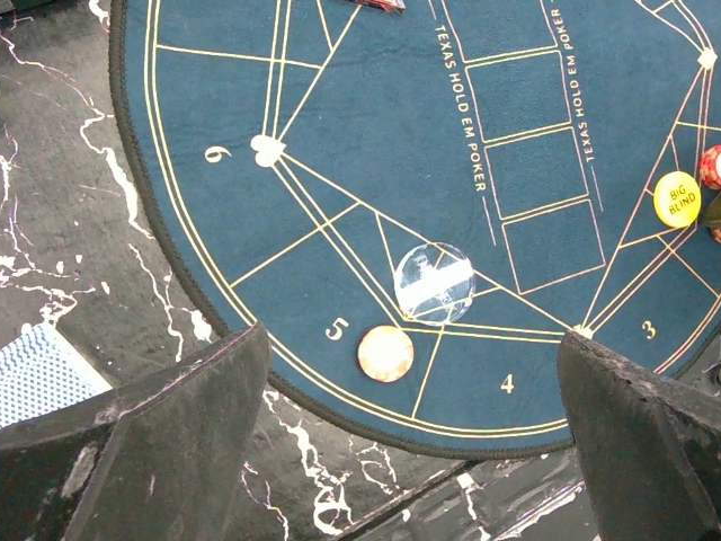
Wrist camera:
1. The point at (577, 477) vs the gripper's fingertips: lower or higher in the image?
Lower
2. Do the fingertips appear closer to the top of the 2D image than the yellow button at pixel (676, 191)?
No
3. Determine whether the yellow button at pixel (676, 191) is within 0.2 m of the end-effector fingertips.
No
